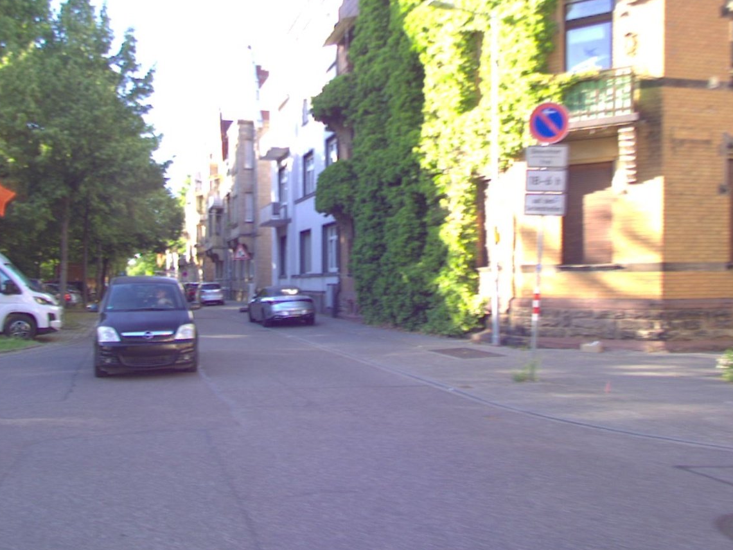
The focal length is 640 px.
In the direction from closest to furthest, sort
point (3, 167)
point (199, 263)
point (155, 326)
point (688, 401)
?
point (688, 401)
point (155, 326)
point (3, 167)
point (199, 263)

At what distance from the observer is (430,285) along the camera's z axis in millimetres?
17815

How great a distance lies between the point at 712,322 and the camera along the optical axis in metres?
13.3

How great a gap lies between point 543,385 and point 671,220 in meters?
5.91

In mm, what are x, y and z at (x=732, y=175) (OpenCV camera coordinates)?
(7338, -1954, 13840)

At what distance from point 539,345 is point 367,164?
9532 millimetres

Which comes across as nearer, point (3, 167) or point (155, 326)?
point (155, 326)

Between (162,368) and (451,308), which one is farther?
(451,308)

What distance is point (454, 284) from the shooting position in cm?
1590

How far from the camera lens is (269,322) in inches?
832

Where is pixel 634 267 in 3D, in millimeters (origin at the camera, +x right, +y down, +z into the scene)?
(5199, -139, 13199)

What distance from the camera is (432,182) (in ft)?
55.9

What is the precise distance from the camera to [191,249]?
7537cm

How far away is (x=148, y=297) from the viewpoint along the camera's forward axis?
37.1 ft

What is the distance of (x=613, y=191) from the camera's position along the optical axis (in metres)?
13.3

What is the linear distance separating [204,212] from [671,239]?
51.3m

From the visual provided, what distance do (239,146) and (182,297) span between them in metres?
34.0

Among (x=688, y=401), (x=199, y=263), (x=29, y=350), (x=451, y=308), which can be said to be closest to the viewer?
(x=688, y=401)

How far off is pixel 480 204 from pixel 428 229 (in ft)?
5.31

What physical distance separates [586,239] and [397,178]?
6.96 metres

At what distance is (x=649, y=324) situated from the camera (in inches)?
510

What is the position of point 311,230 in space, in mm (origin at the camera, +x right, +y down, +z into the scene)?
(-2540, -1977, 29306)
